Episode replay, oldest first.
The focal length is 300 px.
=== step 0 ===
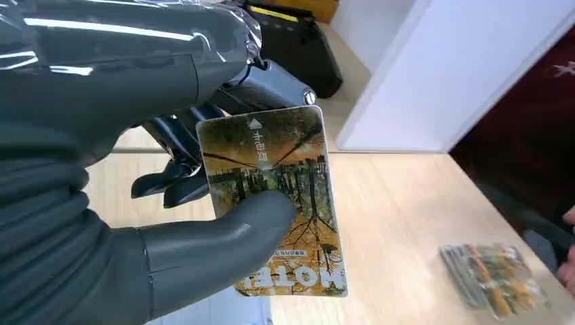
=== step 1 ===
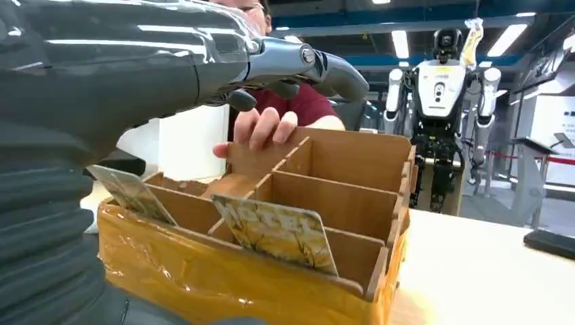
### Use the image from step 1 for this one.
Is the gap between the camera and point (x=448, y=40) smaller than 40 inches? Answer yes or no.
No

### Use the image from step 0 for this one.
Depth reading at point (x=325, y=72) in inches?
17.1

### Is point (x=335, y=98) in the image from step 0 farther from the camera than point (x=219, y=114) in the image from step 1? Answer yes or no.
No

